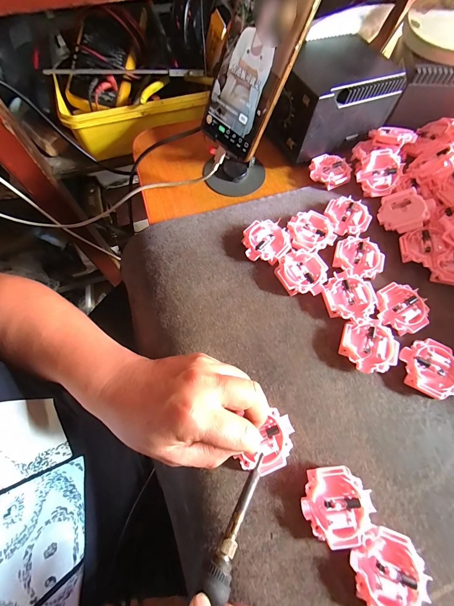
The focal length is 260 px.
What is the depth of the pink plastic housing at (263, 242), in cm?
30.1
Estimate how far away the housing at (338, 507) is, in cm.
21.1
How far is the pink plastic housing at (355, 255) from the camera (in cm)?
29.6
